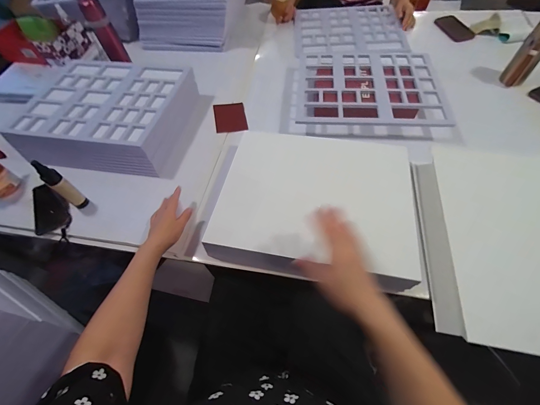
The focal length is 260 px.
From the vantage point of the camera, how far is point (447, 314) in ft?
1.608

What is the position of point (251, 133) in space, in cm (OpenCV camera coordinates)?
(-5.1, -19.1, 72.8)

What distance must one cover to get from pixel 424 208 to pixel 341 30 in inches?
35.19

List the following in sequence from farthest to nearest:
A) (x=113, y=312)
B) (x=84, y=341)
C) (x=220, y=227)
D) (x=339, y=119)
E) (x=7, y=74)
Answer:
1. (x=7, y=74)
2. (x=339, y=119)
3. (x=220, y=227)
4. (x=113, y=312)
5. (x=84, y=341)

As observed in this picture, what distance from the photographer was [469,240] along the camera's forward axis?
640 mm

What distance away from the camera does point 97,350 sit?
364 millimetres

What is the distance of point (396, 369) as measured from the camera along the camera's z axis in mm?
324

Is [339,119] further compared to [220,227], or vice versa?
[339,119]

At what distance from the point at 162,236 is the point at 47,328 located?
0.298 meters

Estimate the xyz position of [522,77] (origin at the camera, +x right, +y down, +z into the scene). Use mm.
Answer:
(808, -399, 835)

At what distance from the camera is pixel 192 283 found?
1.134 metres

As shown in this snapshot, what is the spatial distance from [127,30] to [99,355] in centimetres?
127.2

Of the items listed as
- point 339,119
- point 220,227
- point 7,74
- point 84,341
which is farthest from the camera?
point 7,74

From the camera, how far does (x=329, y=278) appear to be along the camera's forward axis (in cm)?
38.0

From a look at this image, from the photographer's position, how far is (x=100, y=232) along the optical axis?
2.160 ft

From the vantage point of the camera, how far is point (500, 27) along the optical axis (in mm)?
990

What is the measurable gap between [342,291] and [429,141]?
61.2 centimetres

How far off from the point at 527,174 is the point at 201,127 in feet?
2.801

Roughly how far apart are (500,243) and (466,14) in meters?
1.018

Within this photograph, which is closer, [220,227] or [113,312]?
[113,312]

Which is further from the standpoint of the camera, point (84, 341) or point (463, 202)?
point (463, 202)

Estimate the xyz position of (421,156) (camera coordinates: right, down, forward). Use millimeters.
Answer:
(445, -136, 768)

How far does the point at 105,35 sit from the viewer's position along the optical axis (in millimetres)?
873
